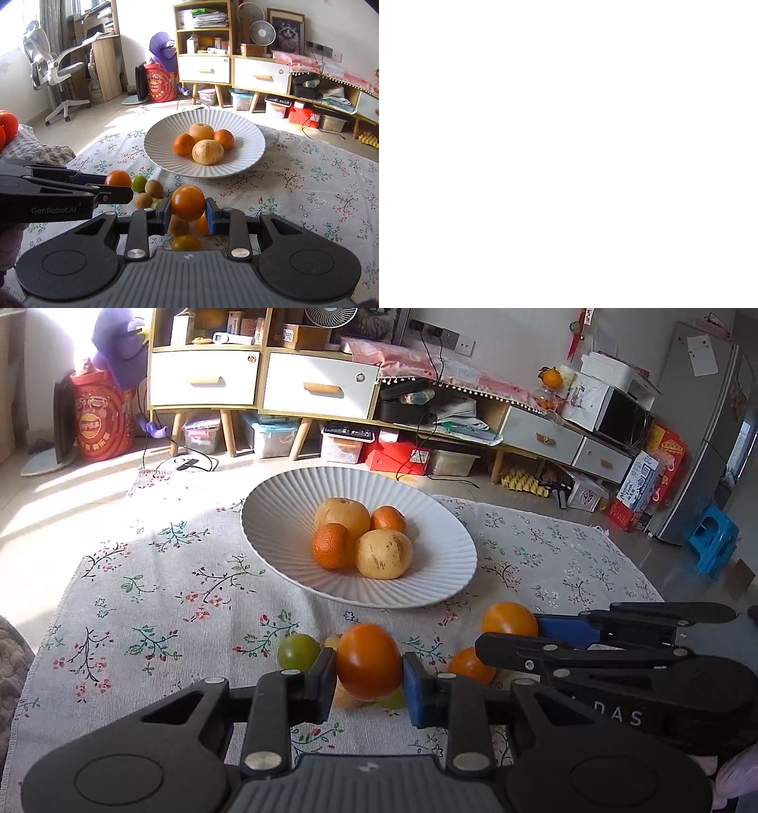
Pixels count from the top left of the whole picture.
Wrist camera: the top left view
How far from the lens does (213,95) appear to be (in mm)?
1202

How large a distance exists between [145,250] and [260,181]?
231mm

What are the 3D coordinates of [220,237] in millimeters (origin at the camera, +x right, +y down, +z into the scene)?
(39, 90, 193)

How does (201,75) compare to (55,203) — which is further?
(201,75)

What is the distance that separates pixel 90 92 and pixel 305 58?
1.975 m

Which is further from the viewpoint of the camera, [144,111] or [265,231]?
[144,111]

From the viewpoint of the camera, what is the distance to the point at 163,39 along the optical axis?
3.544ft

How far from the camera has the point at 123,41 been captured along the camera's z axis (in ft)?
4.551

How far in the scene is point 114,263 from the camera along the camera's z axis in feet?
0.156

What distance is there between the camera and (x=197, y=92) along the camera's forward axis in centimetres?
124.5

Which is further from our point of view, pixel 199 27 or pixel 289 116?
pixel 289 116

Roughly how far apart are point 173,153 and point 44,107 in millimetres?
2250

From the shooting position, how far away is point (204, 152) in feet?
0.846

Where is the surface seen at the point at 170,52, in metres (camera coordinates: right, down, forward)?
(-0.127, -0.788, 1.100)

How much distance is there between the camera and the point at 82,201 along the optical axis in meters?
0.097

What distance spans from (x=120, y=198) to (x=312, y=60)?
1229 mm

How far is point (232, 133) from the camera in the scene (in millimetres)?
299
